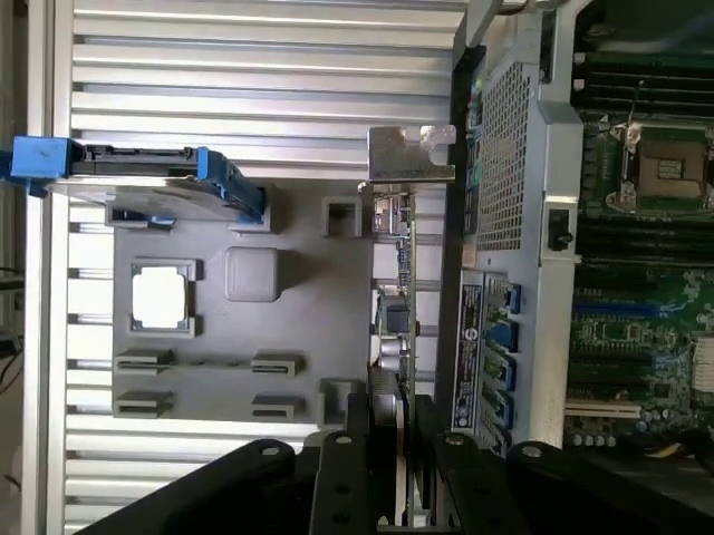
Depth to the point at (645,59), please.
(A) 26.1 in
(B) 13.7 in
(B)
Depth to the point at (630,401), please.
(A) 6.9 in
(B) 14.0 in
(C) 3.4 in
(B)
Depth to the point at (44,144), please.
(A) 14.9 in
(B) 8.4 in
(B)
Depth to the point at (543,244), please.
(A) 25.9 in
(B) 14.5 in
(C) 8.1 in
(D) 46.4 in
(C)
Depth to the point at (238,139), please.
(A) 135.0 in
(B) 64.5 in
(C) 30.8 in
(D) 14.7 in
(D)
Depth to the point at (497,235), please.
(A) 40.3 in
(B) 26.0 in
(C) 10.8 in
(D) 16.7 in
(C)
